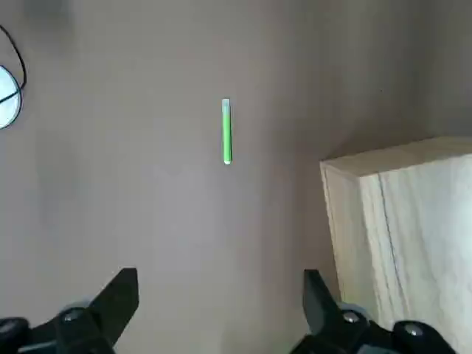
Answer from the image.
**Question:** side-to-side offset of the wooden box near <399, 200> from fingertips
In inches, please. Roughly is fine. Use signs: + is right.
**Answer:** +9

**Question:** Tell me how much farther the gripper must advance to line up with the wooden box near <399, 200>. In inches, please. Roughly is fine.
**Answer:** 10

